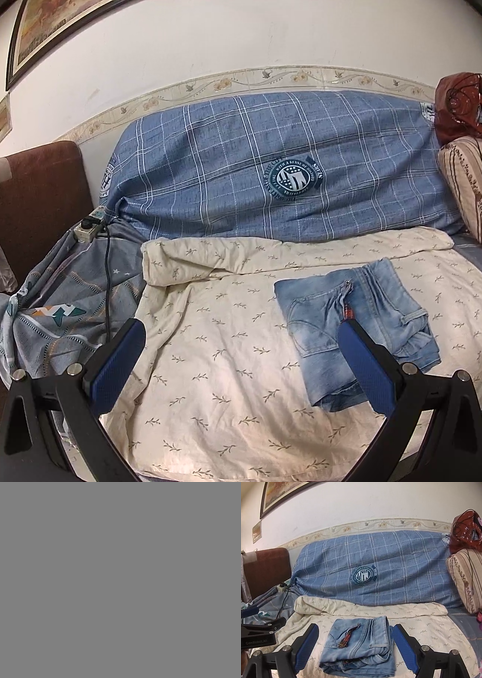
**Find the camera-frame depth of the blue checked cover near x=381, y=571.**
64.1 centimetres

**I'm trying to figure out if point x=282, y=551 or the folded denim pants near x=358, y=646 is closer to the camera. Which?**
the folded denim pants near x=358, y=646

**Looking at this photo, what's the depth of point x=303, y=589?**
71.0 centimetres

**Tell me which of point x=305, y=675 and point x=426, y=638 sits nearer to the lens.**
point x=305, y=675

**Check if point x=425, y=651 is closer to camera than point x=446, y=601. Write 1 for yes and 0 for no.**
1

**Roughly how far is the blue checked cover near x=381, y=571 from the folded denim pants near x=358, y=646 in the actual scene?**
44.3 centimetres

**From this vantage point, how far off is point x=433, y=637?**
30.7 centimetres

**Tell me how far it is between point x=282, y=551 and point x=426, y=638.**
136.3 centimetres

